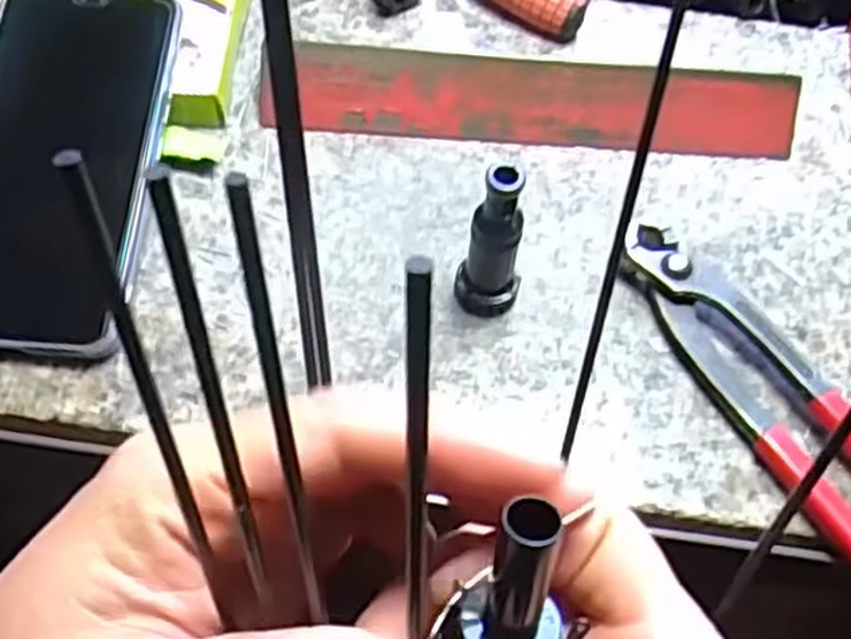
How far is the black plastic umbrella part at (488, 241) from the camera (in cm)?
32.4
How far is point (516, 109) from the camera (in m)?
0.382
